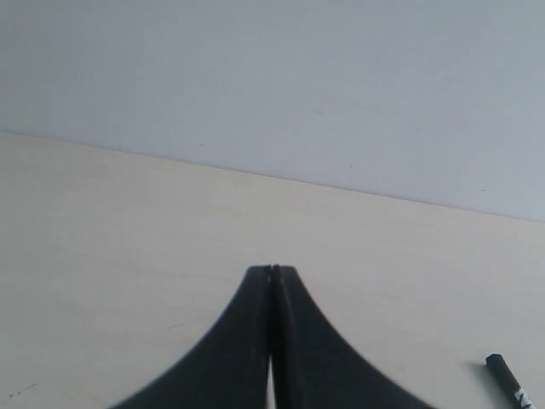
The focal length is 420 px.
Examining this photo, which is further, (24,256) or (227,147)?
(227,147)

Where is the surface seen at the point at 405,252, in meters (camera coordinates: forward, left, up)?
(0.570, -0.183, -0.091)

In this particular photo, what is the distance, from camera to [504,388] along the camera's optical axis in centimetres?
38.1

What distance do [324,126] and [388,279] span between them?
0.931 ft

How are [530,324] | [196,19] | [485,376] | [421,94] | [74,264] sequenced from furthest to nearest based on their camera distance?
[421,94] > [196,19] > [530,324] > [74,264] > [485,376]

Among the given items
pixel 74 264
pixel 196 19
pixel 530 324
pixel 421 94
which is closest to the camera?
pixel 74 264

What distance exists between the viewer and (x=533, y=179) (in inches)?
29.52

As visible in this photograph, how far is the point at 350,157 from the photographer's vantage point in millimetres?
718

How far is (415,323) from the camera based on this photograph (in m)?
0.440

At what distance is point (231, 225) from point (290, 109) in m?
0.230

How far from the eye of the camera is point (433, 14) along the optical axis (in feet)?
2.012

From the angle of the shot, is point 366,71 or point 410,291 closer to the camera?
point 410,291

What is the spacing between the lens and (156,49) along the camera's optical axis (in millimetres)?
625

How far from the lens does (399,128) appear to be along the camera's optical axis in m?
0.695

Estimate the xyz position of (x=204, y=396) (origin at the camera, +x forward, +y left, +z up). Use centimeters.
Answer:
(6.0, 0.9, -3.0)

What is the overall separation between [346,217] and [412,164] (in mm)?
182

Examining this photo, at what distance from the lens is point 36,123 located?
673 mm

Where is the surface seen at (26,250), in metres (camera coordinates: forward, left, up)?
(0.431, 0.249, -0.066)

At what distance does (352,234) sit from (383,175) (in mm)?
189

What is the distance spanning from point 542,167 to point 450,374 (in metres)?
0.514

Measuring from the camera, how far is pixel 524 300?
51.7 cm

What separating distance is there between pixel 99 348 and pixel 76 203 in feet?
0.797

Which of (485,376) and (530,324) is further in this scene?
(530,324)
